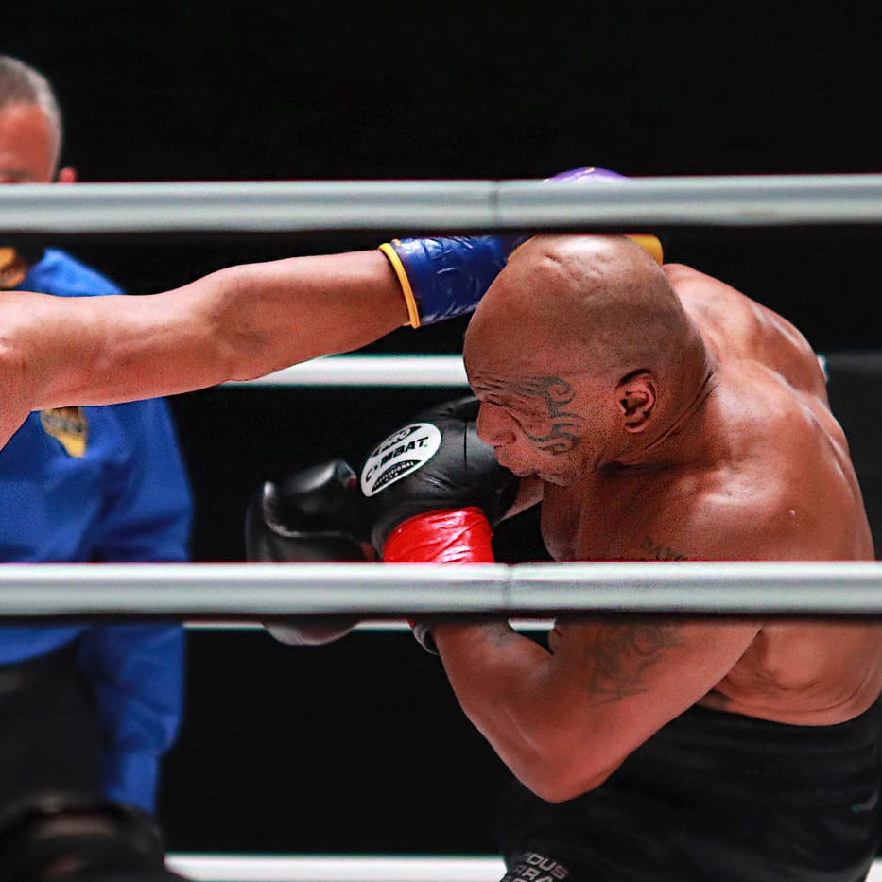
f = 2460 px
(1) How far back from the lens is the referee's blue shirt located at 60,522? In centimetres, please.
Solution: I'd estimate 317.2 cm.
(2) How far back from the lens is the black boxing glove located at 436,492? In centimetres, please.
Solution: I'd estimate 259.0 cm.
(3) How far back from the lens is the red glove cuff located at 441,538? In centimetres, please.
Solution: I'd estimate 251.9 cm.
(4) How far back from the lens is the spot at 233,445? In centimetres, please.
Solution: I'd estimate 376.4 cm.
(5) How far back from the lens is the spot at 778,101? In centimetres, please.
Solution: I'd estimate 353.1 cm.
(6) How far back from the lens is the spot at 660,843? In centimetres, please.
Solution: I'd estimate 258.1 cm.
